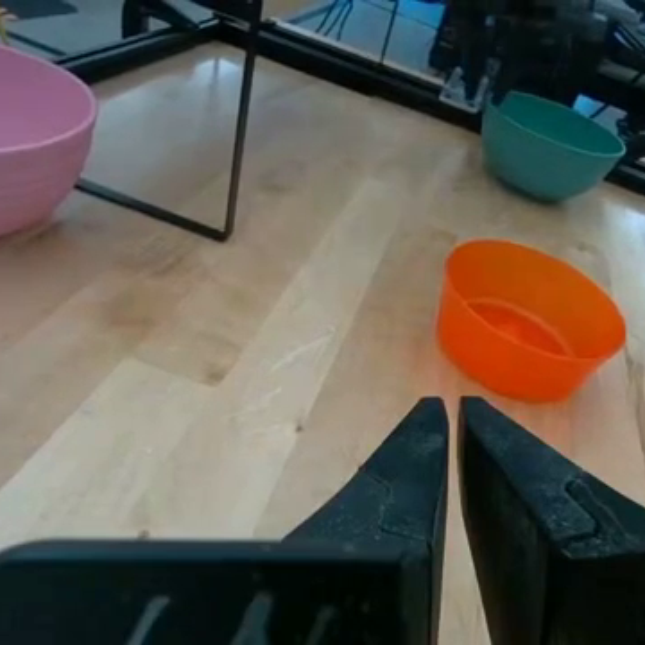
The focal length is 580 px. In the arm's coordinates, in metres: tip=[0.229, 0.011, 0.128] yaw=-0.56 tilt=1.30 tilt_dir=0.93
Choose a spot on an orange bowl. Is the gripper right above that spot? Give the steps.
Orange bowl: at (529, 323)
Going straight down, the gripper lands: below the picture
Offset right in the picture ≈ 0.118 m
Offset up in the picture ≈ 0.247 m
Picture right, in the arm's axes = (cos(yaw), sin(yaw)) = (cos(-0.56), sin(-0.56)) = (0.847, -0.531)
Picture up, in the arm's axes = (-sin(yaw), cos(yaw)) = (0.531, 0.847)
Move = offset right × picture right + offset up × picture up = 0.118 × (0.847, -0.531) + 0.247 × (0.531, 0.847) = (0.231, 0.147) m
Target = tip + move = (0.229, 0.011) + (0.231, 0.147) = (0.460, 0.158) m
Length of the move = √(0.231² + 0.147²) = 0.274 m
Lined up (within 0.02 m)? 0.274 ≥ 0.02, so no
